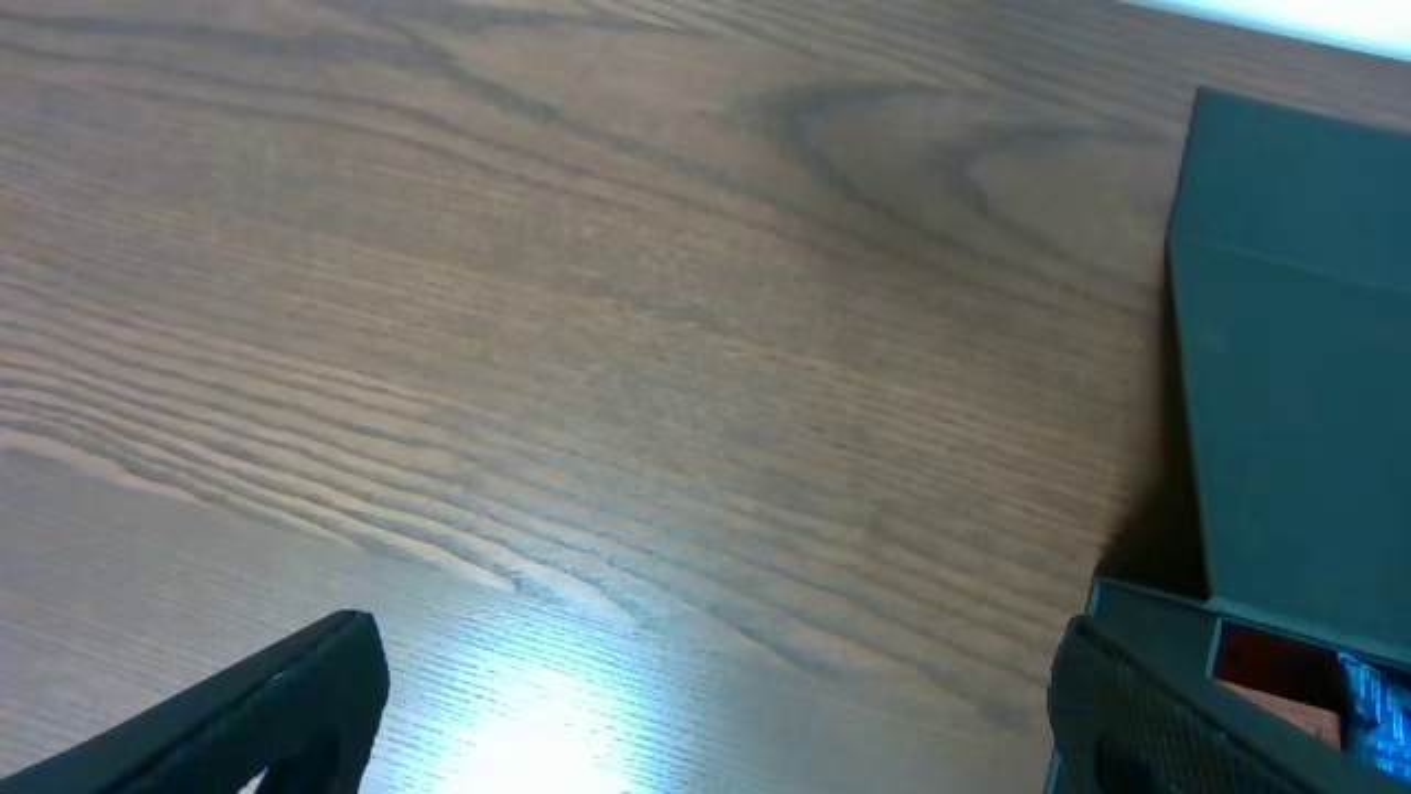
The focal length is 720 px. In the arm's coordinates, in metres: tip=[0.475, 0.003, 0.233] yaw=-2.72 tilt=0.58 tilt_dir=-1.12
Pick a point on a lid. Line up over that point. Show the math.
Lid: at (1290, 219)
Going straight down, the gripper lands at: (715, 536)
Offset right in the image ≈ 0.274 m
Offset up in the image ≈ 0.152 m
Image right, in the arm's axes = (cos(yaw), sin(yaw)) = (cos(-2.72), sin(-2.72)) = (-0.912, -0.409)
Image up, in the arm's axes = (-sin(yaw), cos(yaw)) = (0.409, -0.912)
Move = offset right × image right + offset up × image up = 0.274 × (-0.912, -0.409) + 0.152 × (0.409, -0.912) = (-0.188, -0.251) m
Goal = tip + move = (0.475, 0.003) + (-0.188, -0.251) = (0.287, -0.248) m
Length of the move = √((-0.188)² + (-0.251)²) = 0.314 m
Lined up already (within 0.02 m)? 0.314 ≥ 0.02, so no
